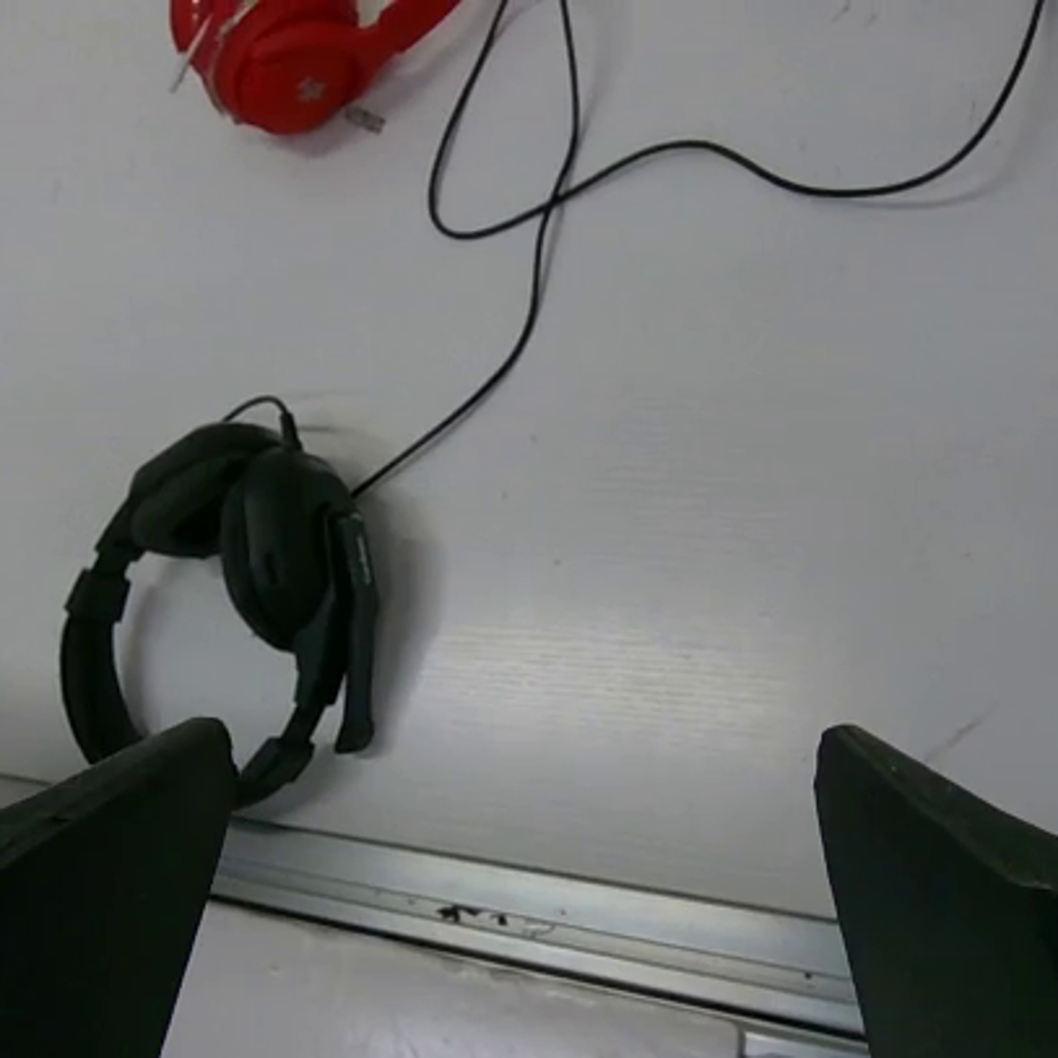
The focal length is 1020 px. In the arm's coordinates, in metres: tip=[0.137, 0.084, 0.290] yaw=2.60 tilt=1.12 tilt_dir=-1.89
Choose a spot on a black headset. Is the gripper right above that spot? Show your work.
Black headset: at (237, 492)
Going straight down, the gripper lands at: (842, 801)
Gap right in the picture: about -0.246 m
Gap up in the picture: about 0.136 m
Picture right, in the arm's axes = (cos(yaw), sin(yaw)) = (cos(2.60), sin(2.60)) = (-0.857, 0.516)
Picture up, in the arm's axes = (-sin(yaw), cos(yaw)) = (-0.516, -0.857)
Move = gap right * picture right + gap up * picture up = -0.246 * (-0.857, 0.516) + 0.136 * (-0.516, -0.857) = (0.141, -0.243) m
Goal = tip + move = (0.137, 0.084) + (0.141, -0.243) = (0.278, -0.159) m
Length of the move = sqrt(0.141^2 + (-0.243)^2) = 0.281 m
Lined up (within 0.02 m)? 0.281 >= 0.02, so no
